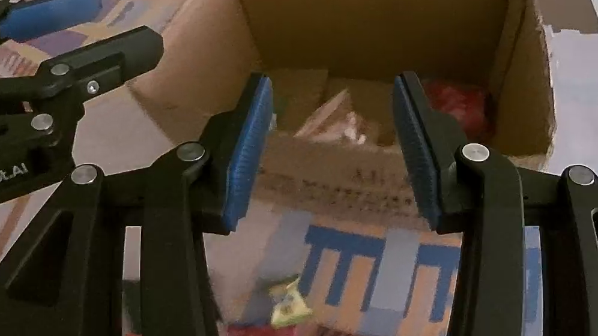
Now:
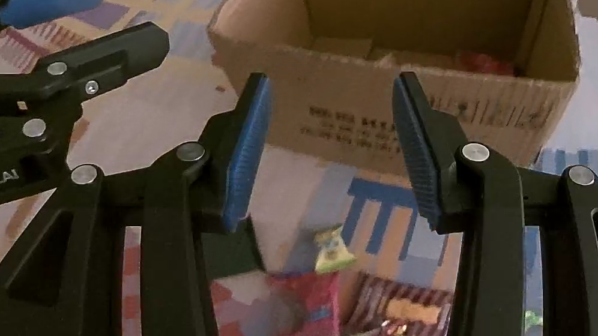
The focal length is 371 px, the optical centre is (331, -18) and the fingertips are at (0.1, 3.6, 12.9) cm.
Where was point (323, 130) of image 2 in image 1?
[277, 173]
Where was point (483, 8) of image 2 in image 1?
[447, 34]
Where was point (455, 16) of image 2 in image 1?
[417, 44]
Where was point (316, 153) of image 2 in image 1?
[270, 199]
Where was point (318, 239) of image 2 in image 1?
[273, 293]
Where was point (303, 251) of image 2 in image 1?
[259, 302]
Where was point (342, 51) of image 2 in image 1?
[294, 84]
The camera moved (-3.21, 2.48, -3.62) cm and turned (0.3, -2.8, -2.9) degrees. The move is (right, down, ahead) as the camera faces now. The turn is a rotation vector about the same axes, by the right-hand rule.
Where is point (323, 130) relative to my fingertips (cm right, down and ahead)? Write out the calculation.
In image 1: (277, 173)
Lens distortion: too large to triangulate
Estimated depth ≈ 25.5 cm
Right of the camera ≈ -0.6 cm
Down from the camera ≈ 10.8 cm
Offset = (right, down, depth) - fingertips = (-0.6, 10.8, 25.5) - (0.1, 3.6, 12.9) = (-0.7, 7.2, 12.6) cm
Would closing now pinch that exact spot? no
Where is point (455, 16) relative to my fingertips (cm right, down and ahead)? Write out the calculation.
In image 1: (417, 44)
Lens distortion: small
Without the rotation = (417, 44) rotated by (-0.3, 2.8, 2.9) degrees = (433, 52)
Parallax in y = 52 - 16 = 36 px
Pixels from centre = 52 - (-18) = 70 px
Depth = (focal length * move down - pixels from centre * move ahead) / parallax = (371 * 2.48 - 70 * (-3.62)) / 36 = (920.08 - (-253.4)) / 36 = 1173.48 / 36 = 32.6 cm
Right of the camera ≈ 11.3 cm
Down from the camera ≈ 3.1 cm
Offset = (right, down, depth) - fingertips = (11.3, 3.1, 32.6) - (0.1, 3.6, 12.9) = (11.2, -0.5, 19.7) cm
Would closing now pinch that exact spot? no
